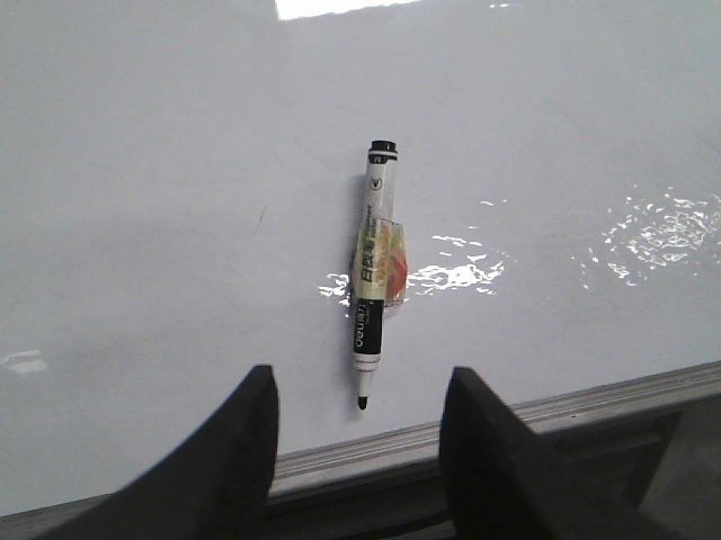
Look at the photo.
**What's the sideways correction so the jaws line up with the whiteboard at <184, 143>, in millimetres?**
Probably 89 millimetres to the left.

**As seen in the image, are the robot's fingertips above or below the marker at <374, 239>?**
In the image, the robot's fingertips are below the marker at <374, 239>.

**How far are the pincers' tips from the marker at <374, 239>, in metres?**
Approximately 0.164 metres.

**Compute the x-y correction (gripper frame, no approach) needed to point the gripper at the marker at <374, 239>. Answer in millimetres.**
Move 9 millimetres to the right and 21 millimetres down.

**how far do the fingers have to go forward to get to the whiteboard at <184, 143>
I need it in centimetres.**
19.5 centimetres more.

